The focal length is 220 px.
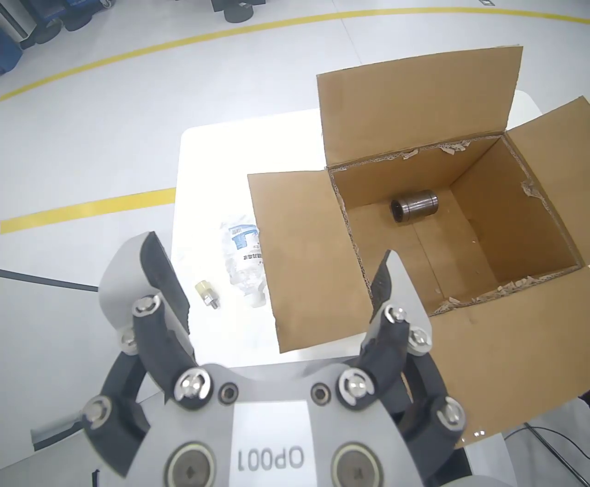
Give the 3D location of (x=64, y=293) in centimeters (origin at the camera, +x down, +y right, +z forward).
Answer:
(13.8, -55.7, 53.6)

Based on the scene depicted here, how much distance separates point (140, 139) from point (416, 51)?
2.066 meters

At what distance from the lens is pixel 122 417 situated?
0.061 metres

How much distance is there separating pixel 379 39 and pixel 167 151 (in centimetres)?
178.1

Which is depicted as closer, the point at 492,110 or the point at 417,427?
the point at 417,427

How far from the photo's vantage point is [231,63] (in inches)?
63.28

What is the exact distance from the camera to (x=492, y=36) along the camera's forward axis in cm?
155.8

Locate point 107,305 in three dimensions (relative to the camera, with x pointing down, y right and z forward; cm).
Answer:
(2.6, -7.0, 8.6)

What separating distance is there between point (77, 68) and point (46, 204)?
56.80 inches

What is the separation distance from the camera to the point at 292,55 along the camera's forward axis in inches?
62.43

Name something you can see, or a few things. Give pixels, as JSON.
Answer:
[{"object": "clear plastic packet", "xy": [244, 259]}]

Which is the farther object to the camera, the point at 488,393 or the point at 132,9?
the point at 132,9

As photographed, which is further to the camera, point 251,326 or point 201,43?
point 201,43

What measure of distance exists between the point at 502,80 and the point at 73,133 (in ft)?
7.484

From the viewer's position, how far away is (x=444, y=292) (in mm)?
403

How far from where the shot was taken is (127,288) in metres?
0.087

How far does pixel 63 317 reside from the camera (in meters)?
0.516

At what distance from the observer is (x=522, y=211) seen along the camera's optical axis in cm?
32.5
